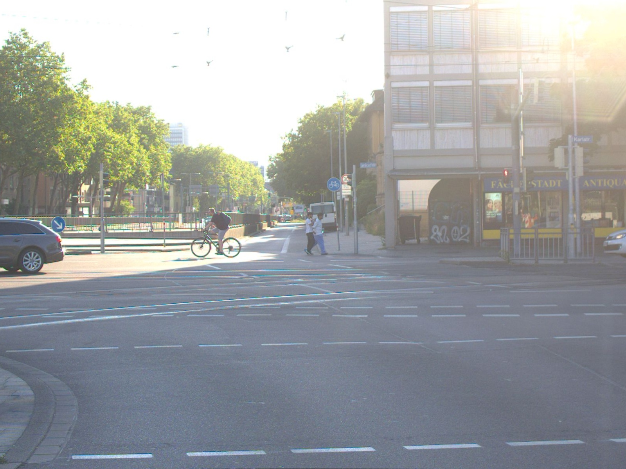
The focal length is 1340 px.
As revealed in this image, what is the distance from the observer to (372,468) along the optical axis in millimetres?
7958

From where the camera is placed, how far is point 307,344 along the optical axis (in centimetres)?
1523

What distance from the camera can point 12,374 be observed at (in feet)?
40.7

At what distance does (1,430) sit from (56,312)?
1103 centimetres

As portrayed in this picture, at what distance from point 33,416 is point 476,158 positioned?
152ft

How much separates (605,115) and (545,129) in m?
3.79

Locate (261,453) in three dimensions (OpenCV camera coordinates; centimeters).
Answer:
(-33, 139, 855)

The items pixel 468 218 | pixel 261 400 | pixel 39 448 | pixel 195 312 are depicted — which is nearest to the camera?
pixel 39 448

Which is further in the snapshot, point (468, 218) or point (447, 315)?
point (468, 218)

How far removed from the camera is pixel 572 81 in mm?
54683

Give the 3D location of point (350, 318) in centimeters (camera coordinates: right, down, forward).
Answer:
(53, 118, 1900)

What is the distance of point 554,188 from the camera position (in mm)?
53252

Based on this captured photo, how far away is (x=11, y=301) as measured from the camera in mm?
23177

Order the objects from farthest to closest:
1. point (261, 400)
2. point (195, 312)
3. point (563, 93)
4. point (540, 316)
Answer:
1. point (563, 93)
2. point (195, 312)
3. point (540, 316)
4. point (261, 400)

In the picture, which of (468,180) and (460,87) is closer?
(460,87)

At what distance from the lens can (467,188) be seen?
59.6 meters

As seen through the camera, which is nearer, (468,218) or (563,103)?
(563,103)

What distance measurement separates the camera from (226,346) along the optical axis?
1517cm

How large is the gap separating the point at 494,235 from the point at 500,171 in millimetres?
3213

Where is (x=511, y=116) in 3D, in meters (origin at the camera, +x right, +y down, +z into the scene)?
(8.16, -4.82, 55.16)

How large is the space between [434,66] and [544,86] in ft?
14.9

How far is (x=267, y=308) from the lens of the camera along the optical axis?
2059 cm

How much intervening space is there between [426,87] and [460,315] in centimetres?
3687
